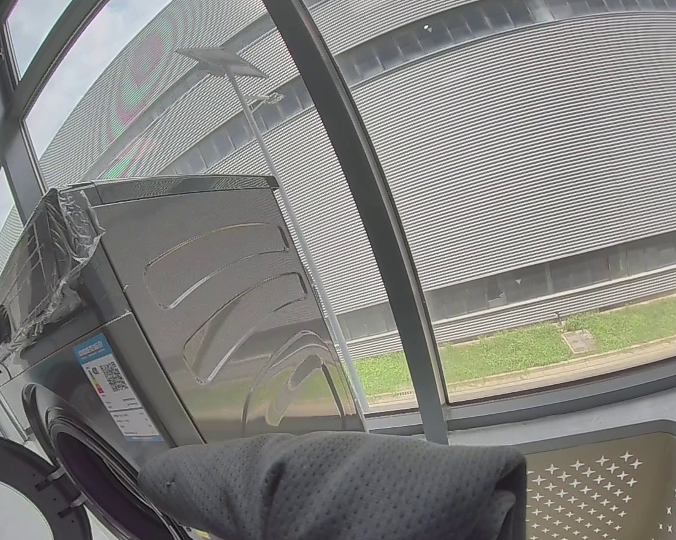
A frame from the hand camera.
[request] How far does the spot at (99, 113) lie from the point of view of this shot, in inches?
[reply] 42.2 in.
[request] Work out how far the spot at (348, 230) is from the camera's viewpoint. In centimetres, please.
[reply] 91.4 cm.
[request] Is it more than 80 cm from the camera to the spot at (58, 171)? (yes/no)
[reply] Yes.
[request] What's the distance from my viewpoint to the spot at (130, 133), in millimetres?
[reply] 1052 mm.
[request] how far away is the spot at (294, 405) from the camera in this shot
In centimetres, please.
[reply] 40.2 cm.
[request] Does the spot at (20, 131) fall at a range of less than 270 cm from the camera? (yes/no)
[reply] Yes.
